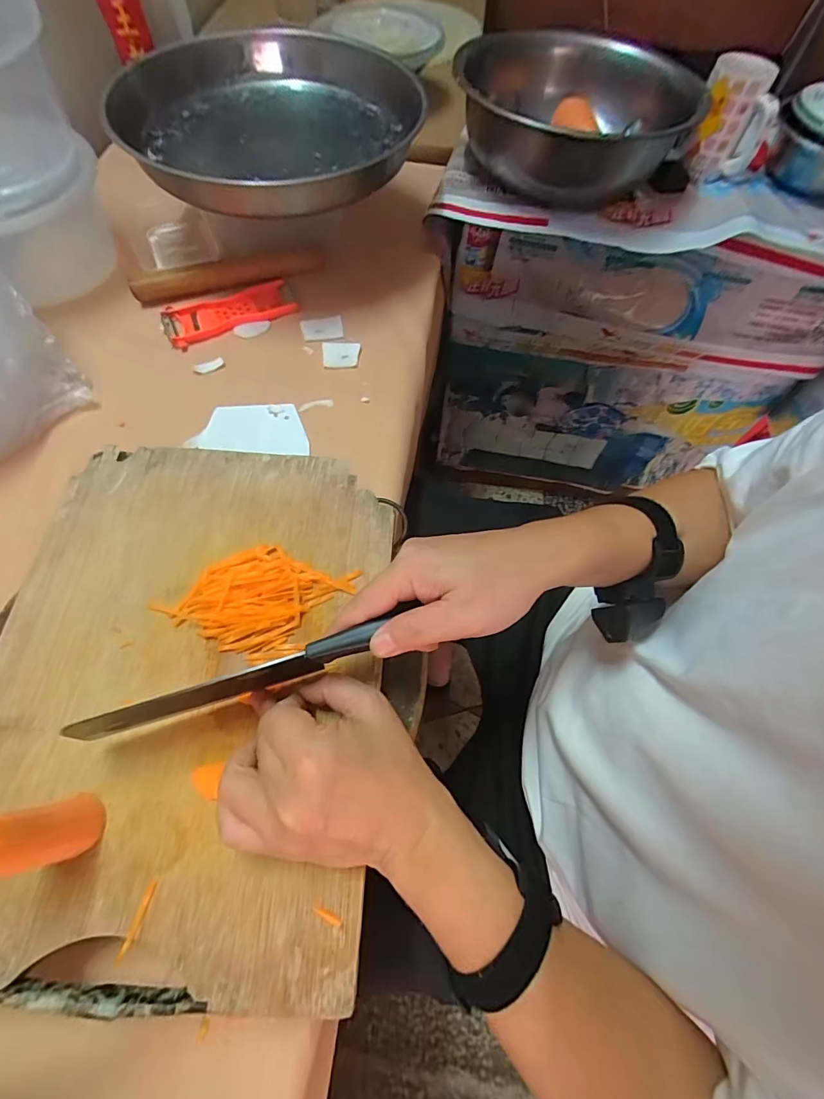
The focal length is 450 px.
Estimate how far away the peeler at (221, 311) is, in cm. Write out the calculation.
Edges: (164, 332), (285, 292)
Physical size ≈ 17.0 cm
Size in the image = √((285 − 164)² + (332 − 292)²) = 127 px
Distance = focal length × physical size ÷ size in the image = 450 × 17.0 ÷ 127 = 60.2 cm
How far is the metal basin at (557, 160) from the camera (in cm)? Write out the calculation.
Edges: (465, 109), (708, 109)
Physical size ≈ 36.4 cm
Size in the image = 708 − 465 = 243 px
Distance = focal length × physical size ÷ size in the image = 450 × 36.4 ÷ 243 = 67.4 cm
